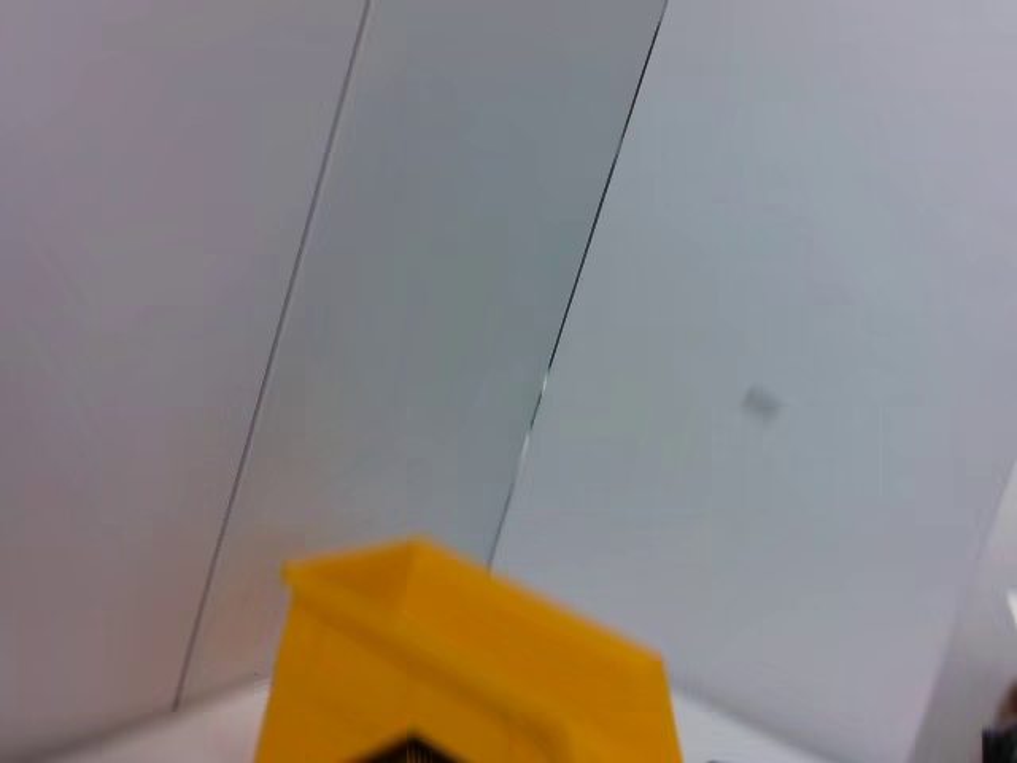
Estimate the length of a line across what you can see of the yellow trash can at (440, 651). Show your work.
Real span ≈ 21.5 cm
Endpoints: (278, 651), (652, 651)
Span in the image = 652 - 278 = 374 px
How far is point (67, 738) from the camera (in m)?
0.52
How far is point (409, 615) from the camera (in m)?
0.64
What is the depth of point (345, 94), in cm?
53.7
